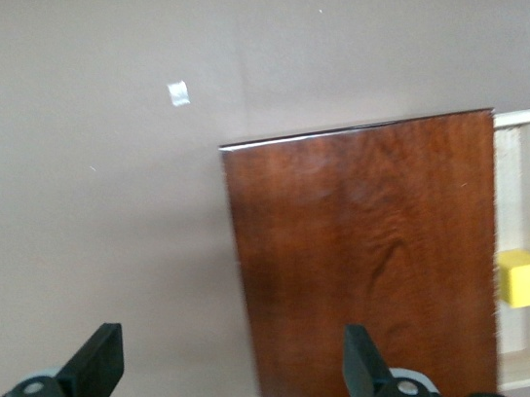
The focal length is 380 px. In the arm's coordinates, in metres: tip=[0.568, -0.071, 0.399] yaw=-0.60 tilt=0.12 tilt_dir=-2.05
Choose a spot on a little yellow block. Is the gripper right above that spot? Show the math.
Little yellow block: at (527, 274)
Going straight down, the gripper lands at: (236, 221)
Gap right in the picture ≈ 0.331 m
Gap up in the picture ≈ -0.086 m
Picture right, in the arm's axes = (cos(yaw), sin(yaw)) = (cos(-0.60), sin(-0.60)) = (0.825, -0.565)
Picture up, in the arm's axes = (-sin(yaw), cos(yaw)) = (0.565, 0.825)
Move = gap right × picture right + gap up × picture up = 0.331 × (0.825, -0.565) + (-0.086) × (0.565, 0.825) = (0.224, -0.258) m
New position = tip + move = (0.568, -0.071) + (0.224, -0.258) = (0.792, -0.329) m
Length of the move = √(0.224² + (-0.258)²) = 0.342 m
Lined up (within 0.02 m)? 0.342 ≥ 0.02, so no
